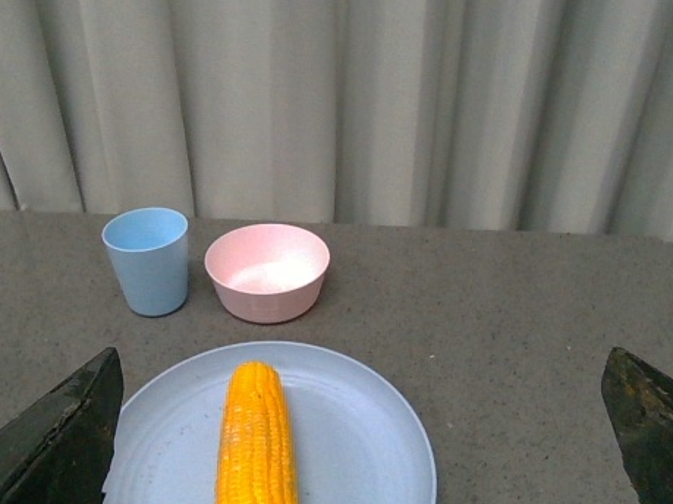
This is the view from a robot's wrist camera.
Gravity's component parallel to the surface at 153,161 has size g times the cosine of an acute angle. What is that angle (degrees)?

4

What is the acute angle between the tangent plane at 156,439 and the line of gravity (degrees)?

67

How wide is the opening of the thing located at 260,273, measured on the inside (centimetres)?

11.4

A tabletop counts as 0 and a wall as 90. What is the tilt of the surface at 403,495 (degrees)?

28

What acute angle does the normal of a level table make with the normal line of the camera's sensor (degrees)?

58

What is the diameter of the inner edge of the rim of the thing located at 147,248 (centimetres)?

7.3

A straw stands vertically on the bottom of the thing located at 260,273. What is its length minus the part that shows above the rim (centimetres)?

3.9

